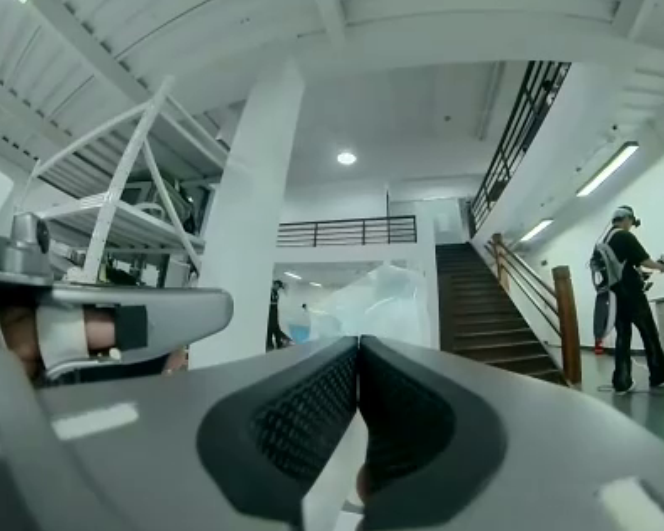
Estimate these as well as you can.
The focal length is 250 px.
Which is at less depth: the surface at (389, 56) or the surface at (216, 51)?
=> surface at (389, 56)
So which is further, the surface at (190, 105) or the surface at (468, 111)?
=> surface at (468, 111)
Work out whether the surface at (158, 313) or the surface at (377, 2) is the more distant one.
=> surface at (377, 2)
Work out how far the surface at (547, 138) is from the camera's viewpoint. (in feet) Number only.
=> 6.5
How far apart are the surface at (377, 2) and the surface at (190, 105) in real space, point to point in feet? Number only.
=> 5.4
